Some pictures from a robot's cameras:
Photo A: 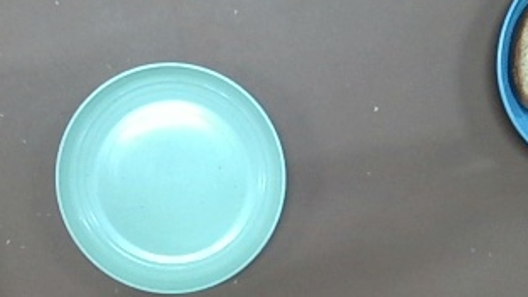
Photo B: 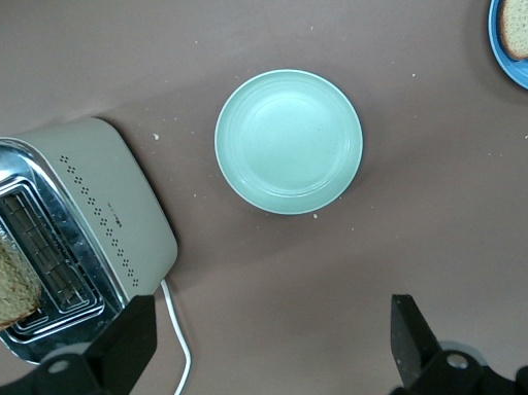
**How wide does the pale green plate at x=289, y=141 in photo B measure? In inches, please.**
7.9 inches

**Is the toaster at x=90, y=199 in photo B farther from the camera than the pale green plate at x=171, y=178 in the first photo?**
no

